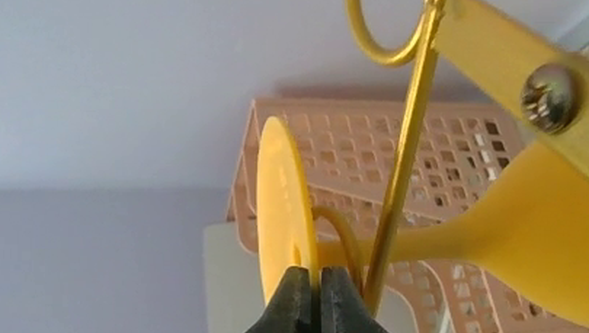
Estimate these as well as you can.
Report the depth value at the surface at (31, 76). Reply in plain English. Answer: Along the camera's viewing axis, the surface at (31, 76) is 0.584 meters out.
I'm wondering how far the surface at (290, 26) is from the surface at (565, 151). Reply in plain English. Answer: The direct distance between the surface at (565, 151) and the surface at (290, 26) works out to 0.458 meters.
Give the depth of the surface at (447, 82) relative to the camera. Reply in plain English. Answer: The camera is separated from the surface at (447, 82) by 0.652 meters.
